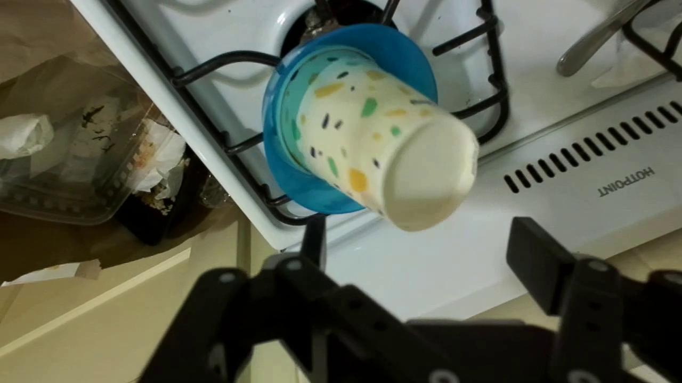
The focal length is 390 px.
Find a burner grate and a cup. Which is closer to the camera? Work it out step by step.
Burner grate: pixel (181, 78), depth ≈ 24.6 cm
Cup: pixel (368, 134), depth ≈ 17.8 cm
Comparison: 17.8 < 24.6
Answer: cup
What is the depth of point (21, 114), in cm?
38.4
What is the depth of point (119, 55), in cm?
25.5
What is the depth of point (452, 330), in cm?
9.3
